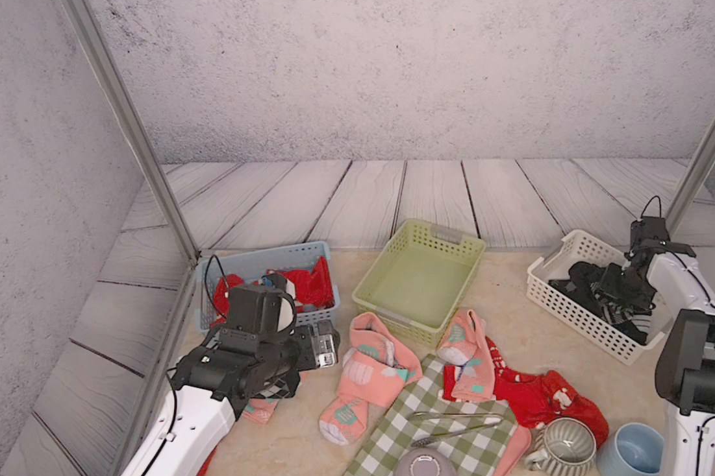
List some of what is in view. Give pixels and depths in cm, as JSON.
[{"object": "pink tray", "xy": [517, 449], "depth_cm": 89.5}, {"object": "red sock", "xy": [532, 403], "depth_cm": 91.6}, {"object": "striped ceramic mug", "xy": [565, 448], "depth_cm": 90.0}, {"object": "green checkered cloth", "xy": [475, 434], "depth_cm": 91.4}, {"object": "metal tongs", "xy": [477, 421], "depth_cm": 93.2}, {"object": "green plastic basket", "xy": [417, 275], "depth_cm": 119.6}]
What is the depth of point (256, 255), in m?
1.140
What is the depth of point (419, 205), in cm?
117.7
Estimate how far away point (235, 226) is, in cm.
122.2
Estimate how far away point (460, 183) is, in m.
1.128
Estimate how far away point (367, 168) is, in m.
1.102
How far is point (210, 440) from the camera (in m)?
0.503
